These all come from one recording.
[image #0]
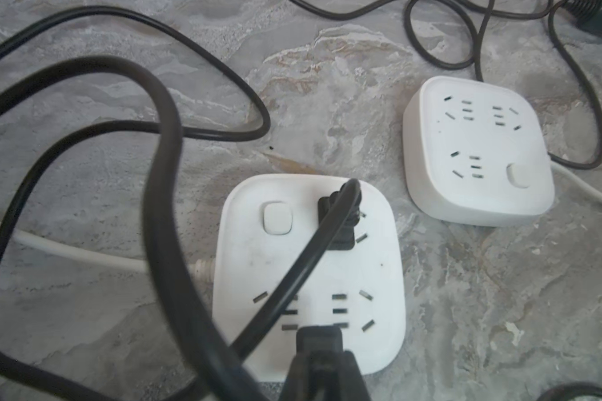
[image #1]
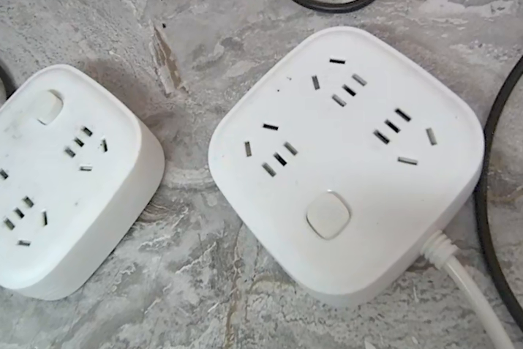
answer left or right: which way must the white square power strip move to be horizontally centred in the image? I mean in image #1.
Left.
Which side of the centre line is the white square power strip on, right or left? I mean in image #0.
Right.
